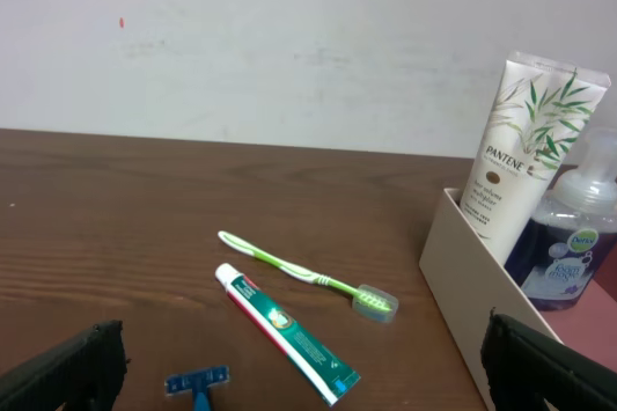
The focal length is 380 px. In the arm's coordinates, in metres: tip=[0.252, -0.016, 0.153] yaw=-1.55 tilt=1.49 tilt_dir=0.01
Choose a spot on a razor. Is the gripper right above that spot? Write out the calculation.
Razor: pixel (198, 386)
Spot straight below the gripper: below the picture
Offset right in the picture ≈ -0.047 m
Offset up in the picture ≈ 0.089 m
Picture right, in the arm's axes = (cos(yaw), sin(yaw)) = (cos(-1.55), sin(-1.55)) = (0.021, -1.000)
Picture up, in the arm's axes = (-sin(yaw), cos(yaw)) = (1.000, 0.021)
Move = offset right · picture right + offset up · picture up = -0.047 · (0.021, -1.000) + 0.089 · (1.000, 0.021) = (0.088, 0.049) m
New position = tip + move = (0.252, -0.016) + (0.088, 0.049) = (0.340, 0.033) m
Length of the move = √(0.088² + 0.049²) = 0.101 m
Lined up (within 0.02 m)? 0.101 ≥ 0.02, so no
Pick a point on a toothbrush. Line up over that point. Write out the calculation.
Toothbrush: pixel (306, 272)
Spot straight below the gripper: below the picture
Offset right in the picture ≈ 0.028 m
Offset up in the picture ≈ 0.203 m
Picture right, in the arm's axes = (cos(yaw), sin(yaw)) = (cos(-1.55), sin(-1.55)) = (0.021, -1.000)
Picture up, in the arm's axes = (-sin(yaw), cos(yaw)) = (1.000, 0.021)
Move = offset right · picture right + offset up · picture up = 0.028 · (0.021, -1.000) + 0.203 · (1.000, 0.021) = (0.204, -0.024) m
New position = tip + move = (0.252, -0.016) + (0.204, -0.024) = (0.456, -0.040) m
Length of the move = √(0.204² + (-0.024)²) = 0.205 m
Already lined up (within 0.02 m)? 0.205 ≥ 0.02, so no
